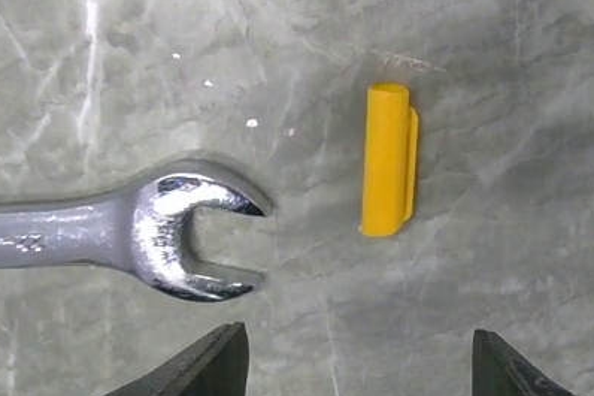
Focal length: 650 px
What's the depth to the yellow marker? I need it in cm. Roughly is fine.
around 17 centimeters

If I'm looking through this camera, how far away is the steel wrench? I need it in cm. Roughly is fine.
around 19 centimeters

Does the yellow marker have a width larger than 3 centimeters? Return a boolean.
false

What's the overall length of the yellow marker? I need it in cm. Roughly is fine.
around 4 centimeters

